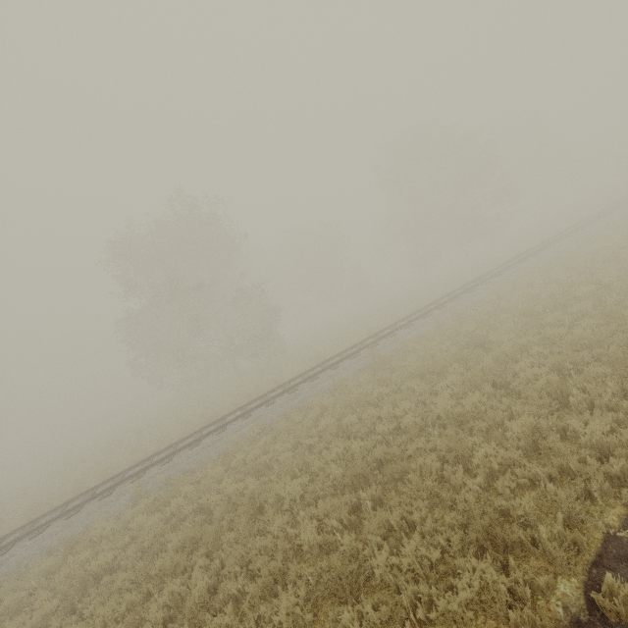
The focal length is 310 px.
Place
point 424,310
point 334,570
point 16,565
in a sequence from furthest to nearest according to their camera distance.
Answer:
point 424,310
point 16,565
point 334,570

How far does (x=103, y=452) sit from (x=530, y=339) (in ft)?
90.7

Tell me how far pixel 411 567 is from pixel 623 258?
1619 centimetres

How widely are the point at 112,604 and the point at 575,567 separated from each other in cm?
780

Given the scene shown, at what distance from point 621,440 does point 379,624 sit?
178 inches

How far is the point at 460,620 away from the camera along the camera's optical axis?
3627 mm

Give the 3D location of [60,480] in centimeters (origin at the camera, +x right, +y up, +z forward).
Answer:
(-1686, -1106, 2088)

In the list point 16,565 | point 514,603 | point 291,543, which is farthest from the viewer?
point 16,565

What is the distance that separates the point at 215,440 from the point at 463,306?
46.2ft

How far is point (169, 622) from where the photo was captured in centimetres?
576

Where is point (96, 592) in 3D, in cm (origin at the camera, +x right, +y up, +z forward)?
(-506, -648, 731)

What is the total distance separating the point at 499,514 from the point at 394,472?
1895 millimetres

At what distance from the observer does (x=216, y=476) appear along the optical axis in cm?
1088

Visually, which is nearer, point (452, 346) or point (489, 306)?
point (452, 346)

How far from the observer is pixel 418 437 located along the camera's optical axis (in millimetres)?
7445

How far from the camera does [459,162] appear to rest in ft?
107

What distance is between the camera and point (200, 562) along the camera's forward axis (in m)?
6.61

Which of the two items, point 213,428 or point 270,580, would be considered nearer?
point 270,580

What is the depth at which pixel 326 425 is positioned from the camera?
10562 millimetres

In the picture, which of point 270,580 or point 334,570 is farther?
point 270,580

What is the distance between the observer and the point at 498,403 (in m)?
7.27

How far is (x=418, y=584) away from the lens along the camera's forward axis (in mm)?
4133

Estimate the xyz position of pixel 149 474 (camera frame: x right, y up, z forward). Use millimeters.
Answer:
(-6735, -6574, 12867)
